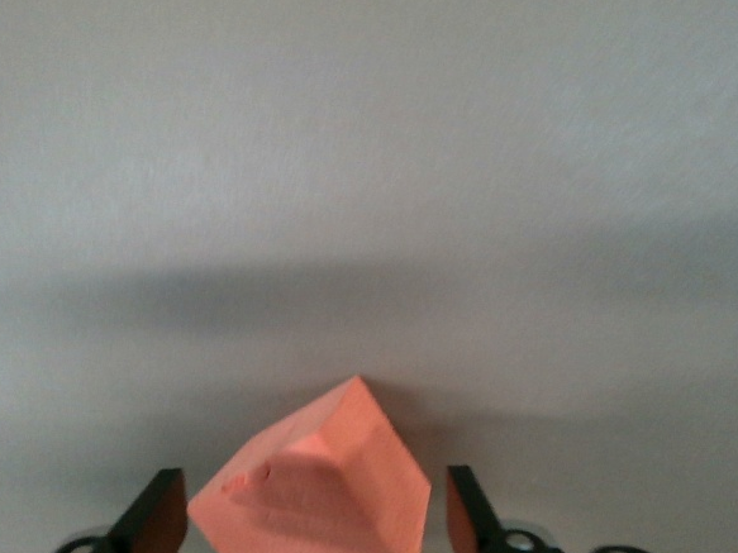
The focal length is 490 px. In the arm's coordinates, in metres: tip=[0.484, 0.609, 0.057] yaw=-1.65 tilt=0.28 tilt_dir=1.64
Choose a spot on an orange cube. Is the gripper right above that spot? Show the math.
Orange cube: at (319, 508)
Going straight down, the gripper lands at: (316, 478)
Offset right in the image ≈ 0.005 m
Offset up in the image ≈ -0.003 m
Image right, in the arm's axes = (cos(yaw), sin(yaw)) = (cos(-1.65), sin(-1.65)) = (-0.079, -0.997)
Image up, in the arm's axes = (-sin(yaw), cos(yaw)) = (0.997, -0.079)
Move = offset right × image right + offset up × image up = 0.005 × (-0.079, -0.997) + (-0.003) × (0.997, -0.079) = (-0.003, -0.005) m
Goal = tip + move = (0.484, 0.609) + (-0.003, -0.005) = (0.481, 0.604) m
Distance to move = √((-0.003)² + (-0.005)²) = 0.006 m
Lined up (within 0.02 m)? 0.006 < 0.02, so yes
